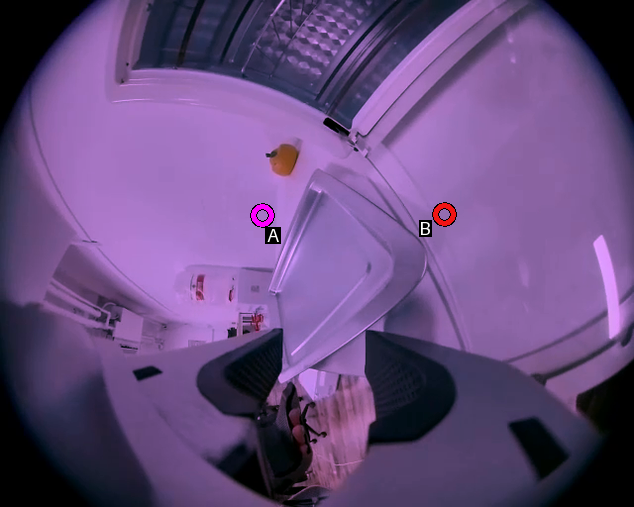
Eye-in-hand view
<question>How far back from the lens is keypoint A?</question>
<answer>about 0.683 m</answer>
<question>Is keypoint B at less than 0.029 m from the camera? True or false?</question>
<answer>false</answer>
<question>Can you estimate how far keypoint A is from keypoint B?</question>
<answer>about 0.725 m</answer>
